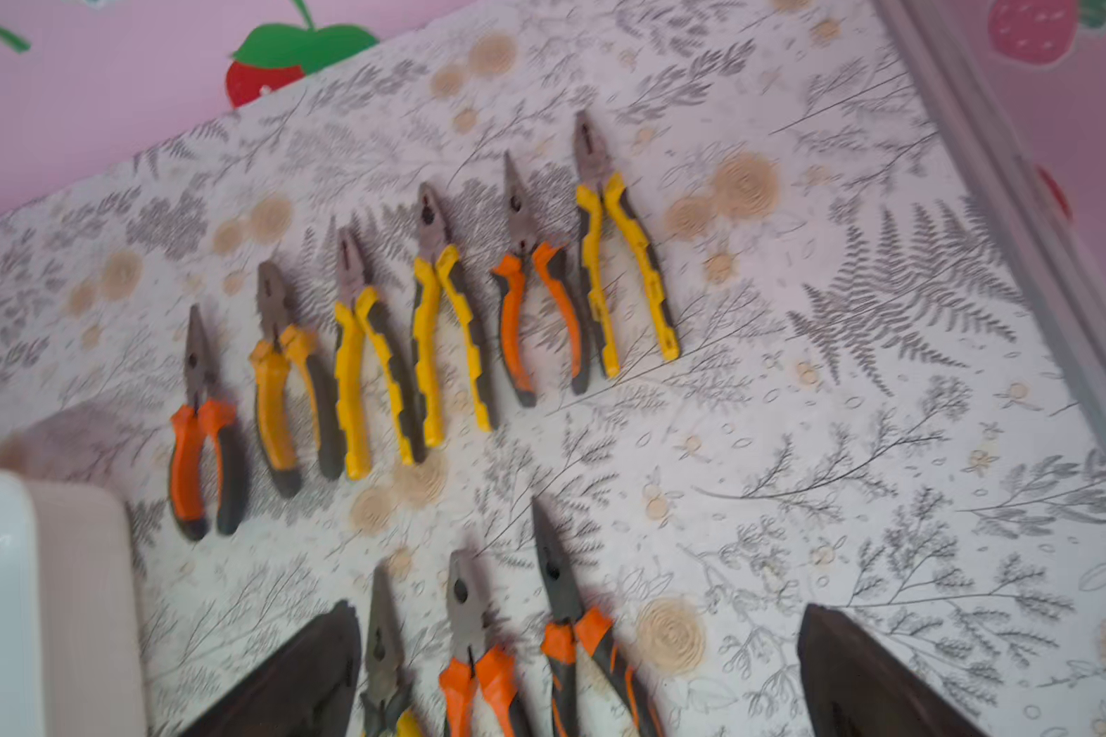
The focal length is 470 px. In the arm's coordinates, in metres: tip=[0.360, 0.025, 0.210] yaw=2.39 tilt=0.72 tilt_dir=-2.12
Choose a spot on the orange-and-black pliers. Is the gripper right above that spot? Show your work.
Orange-and-black pliers: at (585, 624)
Going straight down, the gripper lands at: (632, 548)
Error right in the picture ~ -0.027 m
Error up in the picture ~ -0.037 m
Picture right, in the arm's axes = (cos(yaw), sin(yaw)) = (cos(2.39), sin(2.39)) = (-0.731, 0.683)
Picture up, in the arm's axes = (-sin(yaw), cos(yaw)) = (-0.683, -0.731)
Move = error right * picture right + error up * picture up = -0.027 * (-0.731, 0.683) + (-0.037) * (-0.683, -0.731) = (0.045, 0.009) m
Target = tip + move = (0.360, 0.025) + (0.045, 0.009) = (0.405, 0.034) m
Length of the move = sqrt(0.045**2 + 0.009**2) = 0.046 m
Lined up (within 0.02 m)? 0.046 >= 0.02, so no
